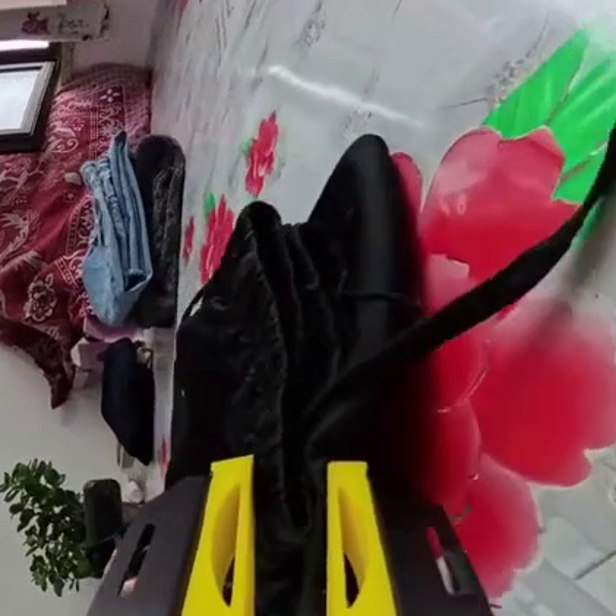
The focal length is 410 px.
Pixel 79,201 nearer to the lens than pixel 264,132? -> no
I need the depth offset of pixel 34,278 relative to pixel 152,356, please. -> approx. 20.2 cm
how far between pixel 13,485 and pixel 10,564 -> approx. 63.1 cm
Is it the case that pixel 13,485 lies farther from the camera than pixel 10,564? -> no
